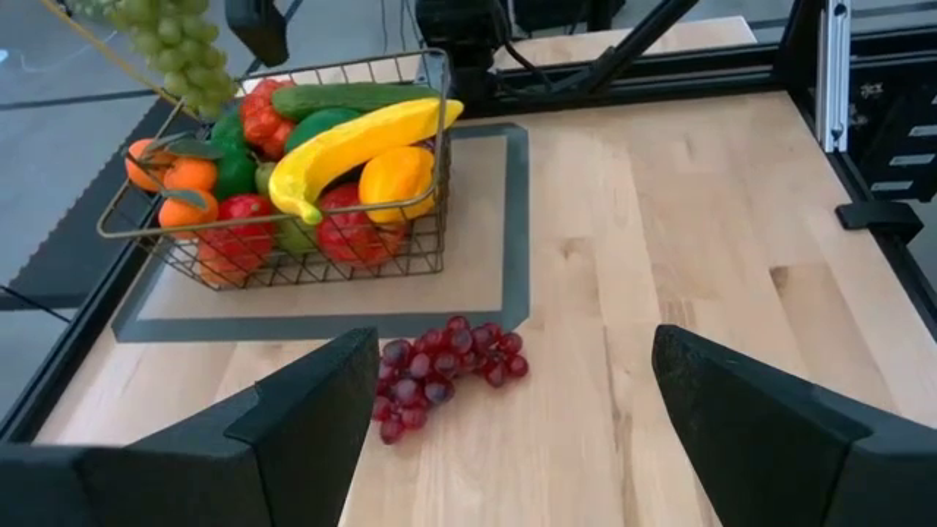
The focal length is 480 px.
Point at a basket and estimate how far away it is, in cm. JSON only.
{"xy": [236, 255], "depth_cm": 41.8}
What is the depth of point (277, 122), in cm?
44.0
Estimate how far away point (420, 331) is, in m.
0.411
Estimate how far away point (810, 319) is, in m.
0.362
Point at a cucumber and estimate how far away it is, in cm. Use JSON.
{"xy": [300, 100], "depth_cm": 42.9}
